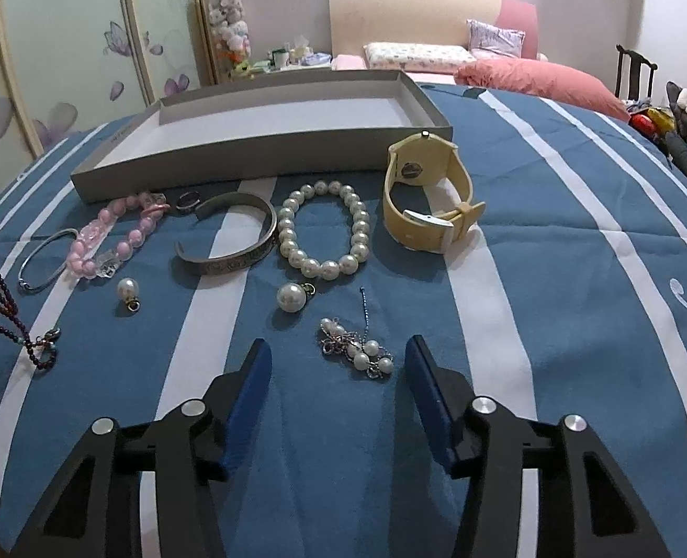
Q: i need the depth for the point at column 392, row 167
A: Roughly 18.1cm from the viewpoint.
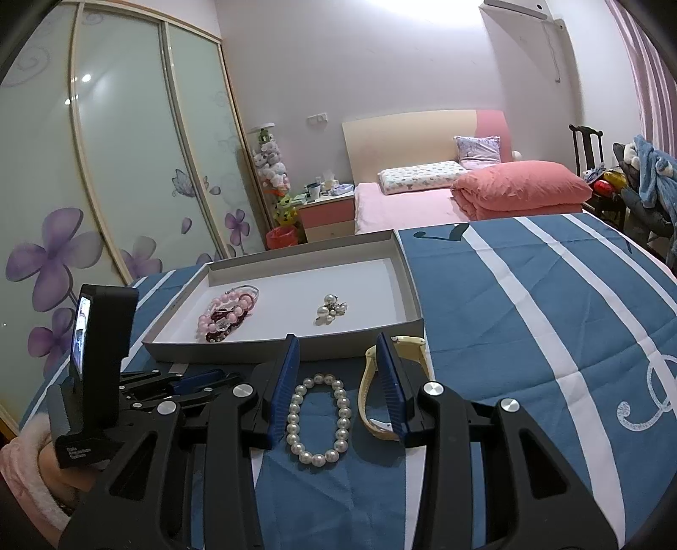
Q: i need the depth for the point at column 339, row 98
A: Roughly 182.9cm from the viewpoint.
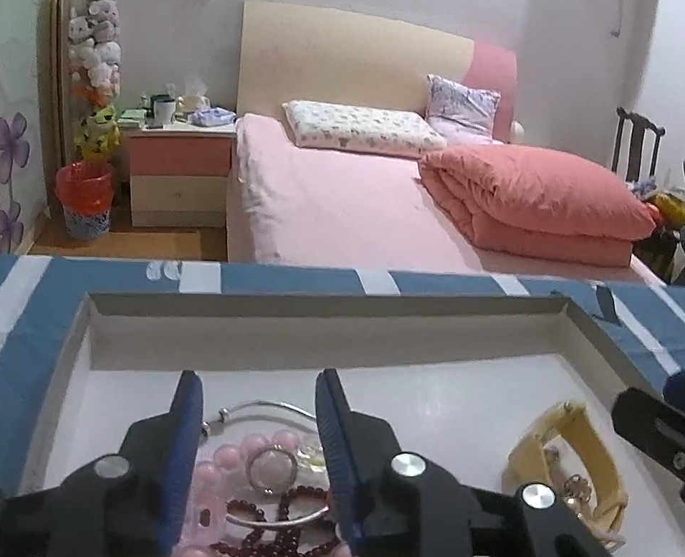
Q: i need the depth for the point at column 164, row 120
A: Roughly 165.1cm from the viewpoint.
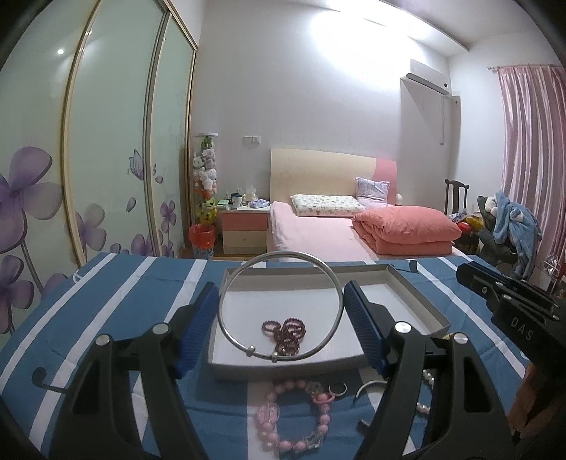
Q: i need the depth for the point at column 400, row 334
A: Roughly 6.7cm from the viewpoint.
